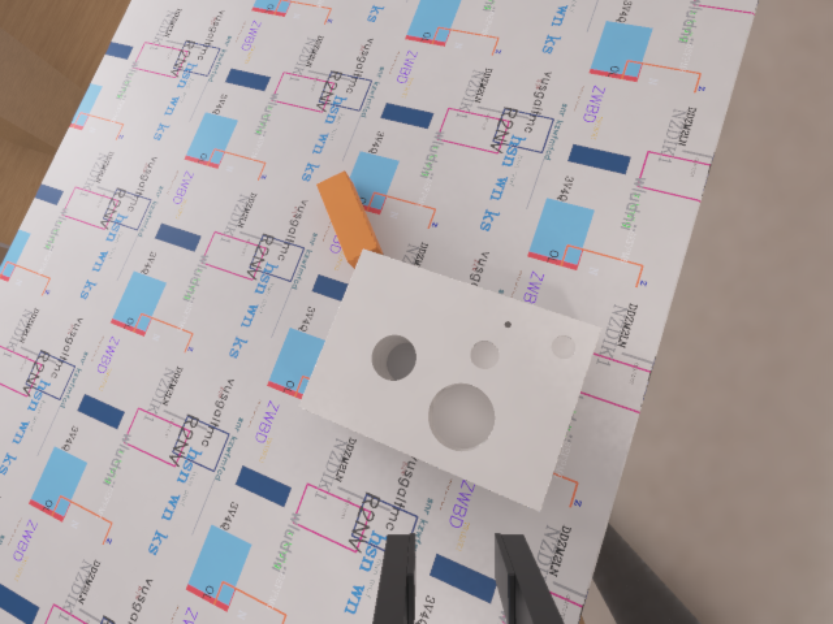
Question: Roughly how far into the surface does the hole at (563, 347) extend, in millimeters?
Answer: 3 mm

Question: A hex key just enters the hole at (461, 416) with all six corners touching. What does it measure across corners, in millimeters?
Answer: 52 mm

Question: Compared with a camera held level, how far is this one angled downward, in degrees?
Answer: 75 deg

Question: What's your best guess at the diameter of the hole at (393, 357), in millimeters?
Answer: 38 mm

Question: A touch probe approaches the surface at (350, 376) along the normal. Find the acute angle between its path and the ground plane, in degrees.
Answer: 90 deg

